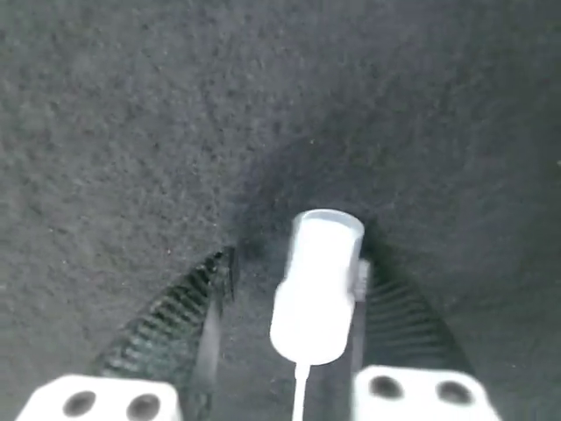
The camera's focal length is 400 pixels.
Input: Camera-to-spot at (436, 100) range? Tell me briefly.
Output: Depth: 0.105 meters.
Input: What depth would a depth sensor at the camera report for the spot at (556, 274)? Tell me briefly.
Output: 0.131 meters, roughly.
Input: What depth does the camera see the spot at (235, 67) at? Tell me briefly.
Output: The spot at (235, 67) sits about 0.107 meters away.
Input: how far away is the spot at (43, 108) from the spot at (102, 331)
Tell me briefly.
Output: Close to 0.094 meters.
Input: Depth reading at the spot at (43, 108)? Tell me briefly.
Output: Roughly 0.117 meters.
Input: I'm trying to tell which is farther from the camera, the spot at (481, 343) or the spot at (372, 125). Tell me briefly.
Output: I think the spot at (481, 343).
